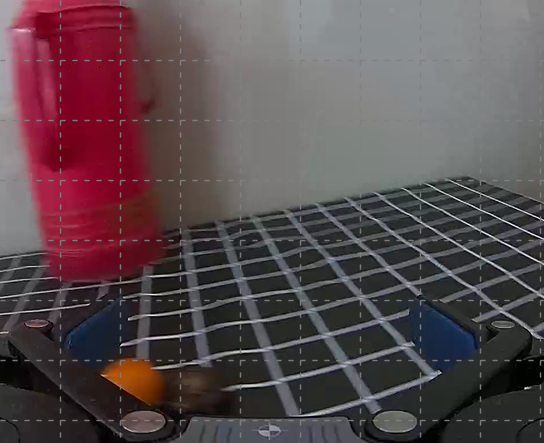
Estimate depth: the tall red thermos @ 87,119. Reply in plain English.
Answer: Around 38.0 cm.
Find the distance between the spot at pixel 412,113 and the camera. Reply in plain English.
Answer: It's roughly 62.1 cm from the lens.
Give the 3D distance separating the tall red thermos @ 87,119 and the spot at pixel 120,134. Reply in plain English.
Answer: That's roughly 4.1 cm.
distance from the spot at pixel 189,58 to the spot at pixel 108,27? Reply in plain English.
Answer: About 16.3 cm apart.
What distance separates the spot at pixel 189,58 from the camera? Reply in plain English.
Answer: About 52.4 cm.
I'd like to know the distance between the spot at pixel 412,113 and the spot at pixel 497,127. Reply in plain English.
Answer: About 18.9 cm apart.
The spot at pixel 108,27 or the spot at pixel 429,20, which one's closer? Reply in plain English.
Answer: Should be the spot at pixel 108,27.
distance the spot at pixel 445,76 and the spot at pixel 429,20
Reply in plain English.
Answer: Looks like 9.4 cm.
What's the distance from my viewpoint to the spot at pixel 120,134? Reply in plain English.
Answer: That's 41.1 cm.
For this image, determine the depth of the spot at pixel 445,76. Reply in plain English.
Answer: I'd estimate 61.9 cm.
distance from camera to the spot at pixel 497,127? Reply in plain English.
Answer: Around 67.1 cm.
